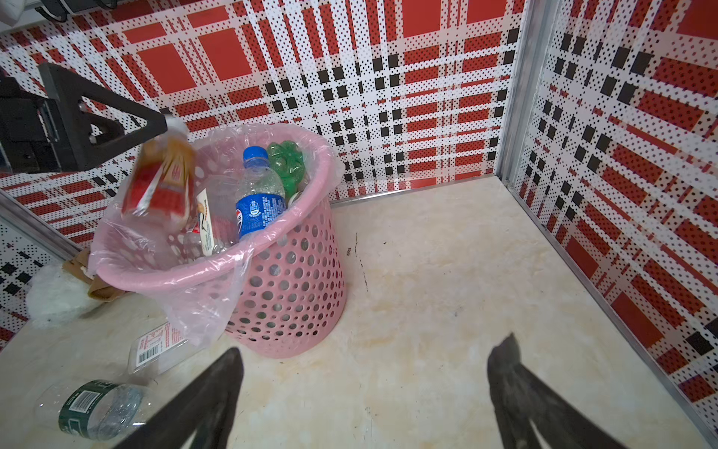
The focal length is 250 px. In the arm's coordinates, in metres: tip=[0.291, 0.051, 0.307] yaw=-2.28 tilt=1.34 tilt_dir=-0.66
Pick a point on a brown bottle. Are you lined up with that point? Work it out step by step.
Brown bottle: pixel (162, 179)
Going straight down, the gripper lands: below the picture
Error right in the picture ~ -0.222 m
Error up in the picture ~ 0.193 m
Picture right, in the arm's axes = (cos(yaw), sin(yaw)) = (cos(-2.28), sin(-2.28)) = (-0.651, -0.759)
Picture up, in the arm's axes = (-sin(yaw), cos(yaw)) = (0.759, -0.651)
Move = error right * picture right + error up * picture up = -0.222 * (-0.651, -0.759) + 0.193 * (0.759, -0.651) = (0.291, 0.043) m
New position = tip + move = (0.291, 0.051) + (0.291, 0.043) = (0.582, 0.094) m
Length of the move = sqrt(0.291**2 + 0.043**2) = 0.294 m
Lined up (within 0.02 m)? 0.294 >= 0.02, so no
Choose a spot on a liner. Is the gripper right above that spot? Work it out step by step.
Liner: pixel (202, 311)
Going straight down, the gripper lands: below the picture
Error right in the picture ~ -0.153 m
Error up in the picture ~ 0.077 m
Picture right, in the arm's axes = (cos(yaw), sin(yaw)) = (cos(-2.28), sin(-2.28)) = (-0.651, -0.759)
Picture up, in the arm's axes = (-sin(yaw), cos(yaw)) = (0.759, -0.651)
Move = error right * picture right + error up * picture up = -0.153 * (-0.651, -0.759) + 0.077 * (0.759, -0.651) = (0.158, 0.066) m
New position = tip + move = (0.291, 0.051) + (0.158, 0.066) = (0.449, 0.117) m
Length of the move = sqrt(0.158**2 + 0.066**2) = 0.171 m
Lined up (within 0.02 m)? 0.171 >= 0.02, so no
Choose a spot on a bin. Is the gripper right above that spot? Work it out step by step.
Bin: pixel (294, 279)
Going straight down, the gripper lands: below the picture
Error right in the picture ~ -0.099 m
Error up in the picture ~ 0.139 m
Picture right, in the arm's axes = (cos(yaw), sin(yaw)) = (cos(-2.28), sin(-2.28)) = (-0.651, -0.759)
Picture up, in the arm's axes = (-sin(yaw), cos(yaw)) = (0.759, -0.651)
Move = error right * picture right + error up * picture up = -0.099 * (-0.651, -0.759) + 0.139 * (0.759, -0.651) = (0.170, -0.015) m
New position = tip + move = (0.291, 0.051) + (0.170, -0.015) = (0.461, 0.036) m
Length of the move = sqrt(0.170**2 + (-0.015)**2) = 0.171 m
Lined up (within 0.02 m)? 0.171 >= 0.02, so no
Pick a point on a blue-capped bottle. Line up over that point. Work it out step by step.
Blue-capped bottle: pixel (258, 194)
Going straight down, the gripper lands: below the picture
Error right in the picture ~ -0.129 m
Error up in the picture ~ 0.195 m
Picture right, in the arm's axes = (cos(yaw), sin(yaw)) = (cos(-2.28), sin(-2.28)) = (-0.651, -0.759)
Picture up, in the arm's axes = (-sin(yaw), cos(yaw)) = (0.759, -0.651)
Move = error right * picture right + error up * picture up = -0.129 * (-0.651, -0.759) + 0.195 * (0.759, -0.651) = (0.232, -0.029) m
New position = tip + move = (0.291, 0.051) + (0.232, -0.029) = (0.523, 0.022) m
Length of the move = sqrt(0.232**2 + (-0.029)**2) = 0.234 m
Lined up before moving (within 0.02 m)? 0.234 >= 0.02, so no
